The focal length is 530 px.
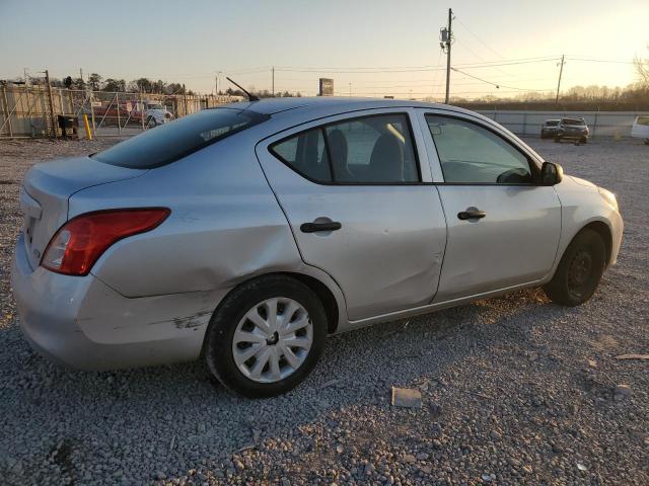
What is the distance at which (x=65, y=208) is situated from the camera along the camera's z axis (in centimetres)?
244

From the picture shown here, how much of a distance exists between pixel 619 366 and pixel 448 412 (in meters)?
1.39

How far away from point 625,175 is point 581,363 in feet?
46.1

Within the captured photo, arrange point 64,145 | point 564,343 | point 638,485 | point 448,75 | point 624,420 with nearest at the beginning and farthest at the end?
point 638,485, point 624,420, point 564,343, point 64,145, point 448,75

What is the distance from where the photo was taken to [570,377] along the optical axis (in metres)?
3.31

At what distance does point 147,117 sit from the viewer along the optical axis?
36.1 meters

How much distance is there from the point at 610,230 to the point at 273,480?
361 cm

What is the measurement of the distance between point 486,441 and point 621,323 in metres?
2.21

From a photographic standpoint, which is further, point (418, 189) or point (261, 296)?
point (418, 189)

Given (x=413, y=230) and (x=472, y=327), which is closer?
(x=413, y=230)

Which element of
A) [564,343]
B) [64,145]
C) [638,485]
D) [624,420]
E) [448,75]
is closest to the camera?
[638,485]

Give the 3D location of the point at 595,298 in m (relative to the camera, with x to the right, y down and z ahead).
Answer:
(2.44, 0.50, 4.73)

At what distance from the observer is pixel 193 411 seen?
284cm

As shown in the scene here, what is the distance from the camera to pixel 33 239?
271 cm

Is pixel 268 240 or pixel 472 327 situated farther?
pixel 472 327

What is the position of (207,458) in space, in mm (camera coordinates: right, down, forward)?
(-550, 1012, 2467)

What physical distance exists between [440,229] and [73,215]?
82.1 inches

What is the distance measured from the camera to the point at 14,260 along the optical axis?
2889 mm

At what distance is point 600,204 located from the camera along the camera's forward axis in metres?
4.38

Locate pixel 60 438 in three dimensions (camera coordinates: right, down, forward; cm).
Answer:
(-129, 95, 256)

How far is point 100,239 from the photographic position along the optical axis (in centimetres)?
236

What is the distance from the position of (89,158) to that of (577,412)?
3254 mm

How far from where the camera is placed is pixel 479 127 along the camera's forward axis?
3.74 m
